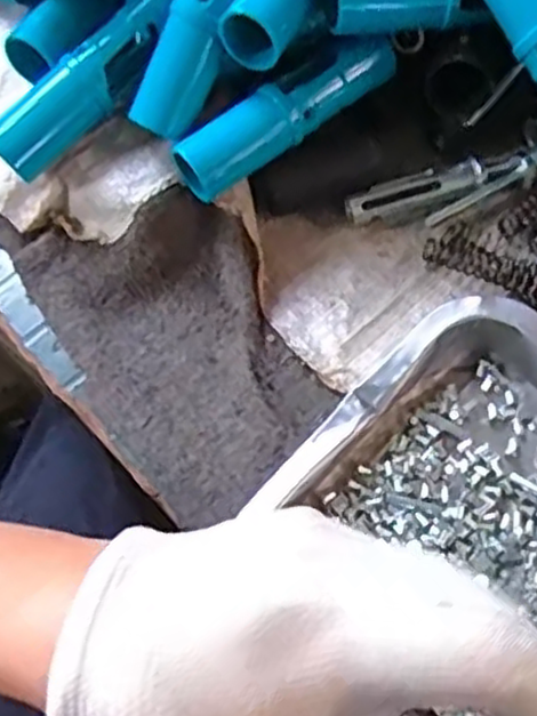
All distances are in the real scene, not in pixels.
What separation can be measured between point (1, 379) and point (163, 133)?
632 millimetres

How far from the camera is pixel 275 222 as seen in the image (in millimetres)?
451

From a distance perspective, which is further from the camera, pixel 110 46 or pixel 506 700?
pixel 110 46

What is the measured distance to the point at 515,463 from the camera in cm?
36.9

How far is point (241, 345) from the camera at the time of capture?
41.6 centimetres

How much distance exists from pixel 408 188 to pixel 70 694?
0.310m

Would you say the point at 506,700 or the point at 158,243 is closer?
the point at 506,700

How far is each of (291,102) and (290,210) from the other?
0.189 feet

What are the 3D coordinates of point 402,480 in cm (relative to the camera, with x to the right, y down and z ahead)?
(6.2, 5.6, 37.1)

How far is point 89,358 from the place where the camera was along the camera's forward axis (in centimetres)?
42.0

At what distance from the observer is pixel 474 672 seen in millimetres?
180

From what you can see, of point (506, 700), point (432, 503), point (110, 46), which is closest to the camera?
point (506, 700)

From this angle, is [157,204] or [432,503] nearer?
[432,503]

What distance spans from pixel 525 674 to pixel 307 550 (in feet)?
0.208

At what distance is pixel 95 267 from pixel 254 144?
103 mm

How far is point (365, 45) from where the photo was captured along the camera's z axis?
0.418 m

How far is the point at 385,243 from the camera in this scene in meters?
0.435

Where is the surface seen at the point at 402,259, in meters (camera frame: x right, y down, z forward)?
(0.071, -0.051, 0.430)

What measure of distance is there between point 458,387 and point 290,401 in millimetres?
82

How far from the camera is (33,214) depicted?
443 millimetres

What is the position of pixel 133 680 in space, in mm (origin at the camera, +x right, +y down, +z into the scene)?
(-34, 80, 201)

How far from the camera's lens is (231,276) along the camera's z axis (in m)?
0.425

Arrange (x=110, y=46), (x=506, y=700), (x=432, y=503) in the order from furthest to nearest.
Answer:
(x=110, y=46) → (x=432, y=503) → (x=506, y=700)
